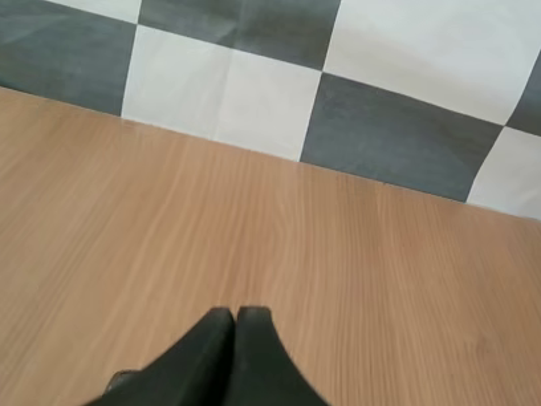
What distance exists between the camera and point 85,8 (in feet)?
1.360

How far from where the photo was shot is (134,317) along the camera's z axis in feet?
0.918

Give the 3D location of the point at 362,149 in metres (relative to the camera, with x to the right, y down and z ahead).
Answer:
(0.080, -0.047, 0.444)

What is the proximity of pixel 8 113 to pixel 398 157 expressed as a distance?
1.047ft

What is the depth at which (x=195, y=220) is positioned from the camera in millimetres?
355

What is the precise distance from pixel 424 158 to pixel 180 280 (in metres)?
0.243

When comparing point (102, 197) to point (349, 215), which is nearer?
point (102, 197)

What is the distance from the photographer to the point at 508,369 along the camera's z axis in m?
0.310

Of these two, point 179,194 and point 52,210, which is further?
point 179,194

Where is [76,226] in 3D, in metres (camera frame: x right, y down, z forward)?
(-0.120, 0.014, 0.326)

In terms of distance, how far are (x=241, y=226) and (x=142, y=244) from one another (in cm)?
7.1

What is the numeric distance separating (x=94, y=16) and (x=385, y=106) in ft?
0.814

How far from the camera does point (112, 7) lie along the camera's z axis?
413 millimetres

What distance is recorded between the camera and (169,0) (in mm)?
410

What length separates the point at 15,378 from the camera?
0.239 m

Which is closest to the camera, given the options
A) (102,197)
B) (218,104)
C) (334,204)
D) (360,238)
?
(102,197)

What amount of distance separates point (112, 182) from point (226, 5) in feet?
0.547

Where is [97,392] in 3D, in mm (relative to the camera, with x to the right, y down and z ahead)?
(-79, 87, 242)

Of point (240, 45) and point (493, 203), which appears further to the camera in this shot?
point (493, 203)

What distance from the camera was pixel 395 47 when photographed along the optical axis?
0.400 metres

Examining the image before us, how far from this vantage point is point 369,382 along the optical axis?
280 mm

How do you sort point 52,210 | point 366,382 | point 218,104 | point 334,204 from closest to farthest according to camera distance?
point 366,382, point 52,210, point 334,204, point 218,104

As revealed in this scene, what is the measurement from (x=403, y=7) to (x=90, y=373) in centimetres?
32.7
